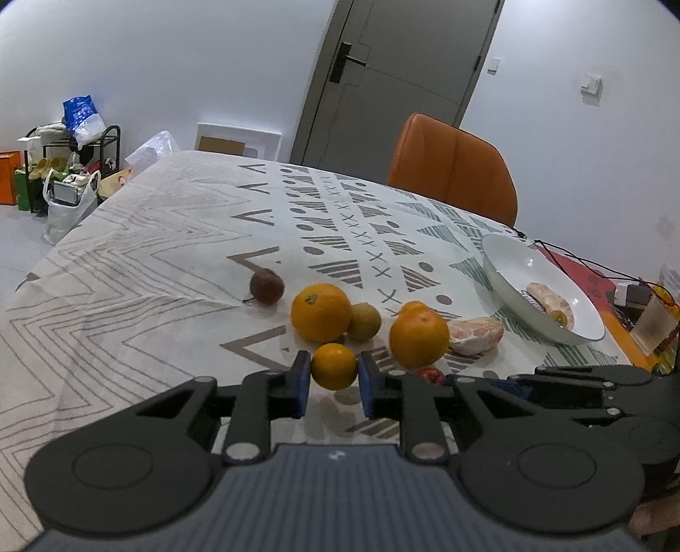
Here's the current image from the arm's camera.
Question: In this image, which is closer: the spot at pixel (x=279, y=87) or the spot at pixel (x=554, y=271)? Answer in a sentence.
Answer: In the comparison between the spot at pixel (x=279, y=87) and the spot at pixel (x=554, y=271), the closer to the camera is the spot at pixel (x=554, y=271).

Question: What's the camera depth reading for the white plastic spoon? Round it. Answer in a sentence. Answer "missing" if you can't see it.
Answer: missing

